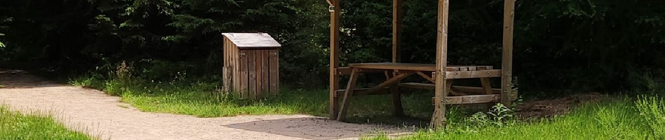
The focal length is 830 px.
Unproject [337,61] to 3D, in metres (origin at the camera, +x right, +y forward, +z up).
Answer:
(0.07, 11.06, 0.11)

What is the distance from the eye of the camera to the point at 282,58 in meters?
16.7

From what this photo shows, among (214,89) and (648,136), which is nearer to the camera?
(648,136)

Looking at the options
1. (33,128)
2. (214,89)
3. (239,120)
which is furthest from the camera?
(214,89)

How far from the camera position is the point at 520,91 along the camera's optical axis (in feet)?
46.2

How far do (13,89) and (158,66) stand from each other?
2.84 metres

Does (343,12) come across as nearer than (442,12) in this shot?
No

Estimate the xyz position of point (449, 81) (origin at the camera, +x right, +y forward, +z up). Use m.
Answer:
(1.39, 9.94, -0.14)

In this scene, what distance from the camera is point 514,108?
10.5 metres

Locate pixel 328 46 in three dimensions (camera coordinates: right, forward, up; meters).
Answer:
(-0.09, 17.04, 0.49)

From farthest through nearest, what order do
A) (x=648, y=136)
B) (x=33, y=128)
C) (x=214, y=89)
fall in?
1. (x=214, y=89)
2. (x=33, y=128)
3. (x=648, y=136)

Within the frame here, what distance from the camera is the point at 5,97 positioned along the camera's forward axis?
14203mm

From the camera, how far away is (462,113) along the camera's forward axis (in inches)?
392

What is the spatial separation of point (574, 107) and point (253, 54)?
17.8 feet

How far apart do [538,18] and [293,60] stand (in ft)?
17.9

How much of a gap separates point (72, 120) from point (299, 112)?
3205 mm

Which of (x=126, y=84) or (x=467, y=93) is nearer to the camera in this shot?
(x=467, y=93)

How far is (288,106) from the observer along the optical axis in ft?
41.4

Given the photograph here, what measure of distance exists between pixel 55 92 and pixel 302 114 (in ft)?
19.7

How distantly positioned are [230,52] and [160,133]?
447cm

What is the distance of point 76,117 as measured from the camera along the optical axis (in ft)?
36.7

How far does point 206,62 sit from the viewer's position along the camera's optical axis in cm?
1675

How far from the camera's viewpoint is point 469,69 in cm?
990
